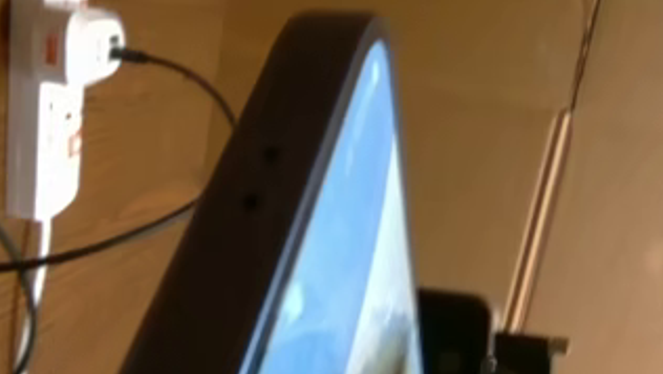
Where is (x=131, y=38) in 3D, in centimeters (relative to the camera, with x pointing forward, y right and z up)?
(61.3, -18.2, 13.5)

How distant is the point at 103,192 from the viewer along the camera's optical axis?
24.32 inches

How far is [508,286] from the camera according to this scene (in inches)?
34.58

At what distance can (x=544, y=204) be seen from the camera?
850 millimetres

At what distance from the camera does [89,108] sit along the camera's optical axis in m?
0.559

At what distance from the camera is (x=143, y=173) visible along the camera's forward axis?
703 mm

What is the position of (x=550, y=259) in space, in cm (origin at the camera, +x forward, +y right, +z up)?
(86.3, 27.5, -9.0)

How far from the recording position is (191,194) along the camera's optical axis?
875 mm

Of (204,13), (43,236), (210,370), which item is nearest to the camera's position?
(210,370)

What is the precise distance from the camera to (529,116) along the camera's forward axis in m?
0.831

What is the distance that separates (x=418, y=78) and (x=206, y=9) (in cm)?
26.9

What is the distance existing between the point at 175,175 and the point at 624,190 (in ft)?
1.770

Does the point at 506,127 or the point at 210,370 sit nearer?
the point at 210,370

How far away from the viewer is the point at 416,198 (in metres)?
0.874

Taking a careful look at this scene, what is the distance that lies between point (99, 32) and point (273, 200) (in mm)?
416

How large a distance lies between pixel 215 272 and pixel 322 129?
0.017 meters

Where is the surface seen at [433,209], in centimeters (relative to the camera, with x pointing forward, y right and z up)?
(87.3, 12.9, -2.7)

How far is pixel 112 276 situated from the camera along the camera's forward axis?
26.62 inches

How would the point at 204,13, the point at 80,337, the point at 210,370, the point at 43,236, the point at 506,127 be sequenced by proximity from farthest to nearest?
1. the point at 506,127
2. the point at 204,13
3. the point at 80,337
4. the point at 43,236
5. the point at 210,370

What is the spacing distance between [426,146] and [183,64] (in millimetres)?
315

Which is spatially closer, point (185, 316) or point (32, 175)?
point (185, 316)

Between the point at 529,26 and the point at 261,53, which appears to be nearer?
the point at 529,26

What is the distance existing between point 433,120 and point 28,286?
1.690 ft
